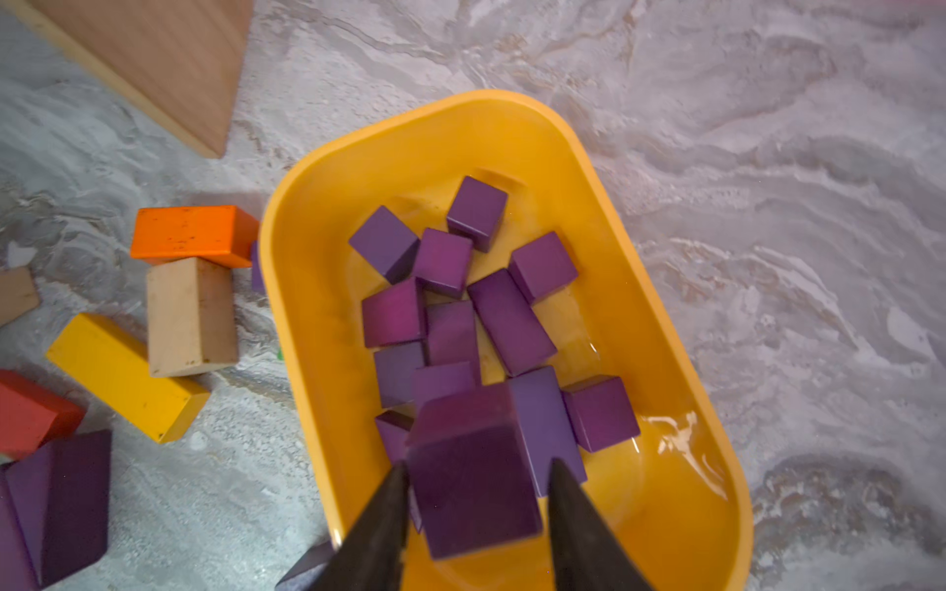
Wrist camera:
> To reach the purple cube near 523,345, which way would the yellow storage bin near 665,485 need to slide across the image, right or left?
left
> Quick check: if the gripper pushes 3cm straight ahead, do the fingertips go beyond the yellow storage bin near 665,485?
No.
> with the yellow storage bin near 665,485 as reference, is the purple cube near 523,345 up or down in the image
up
